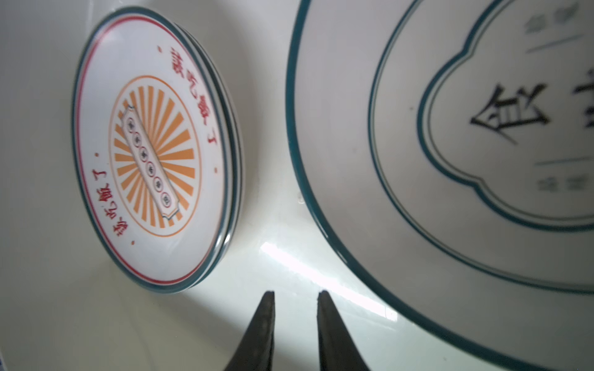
Query: distance from fingertips to the emblem plate at (449, 128)? [millimetres] A rough figure will do.
Result: 92 millimetres
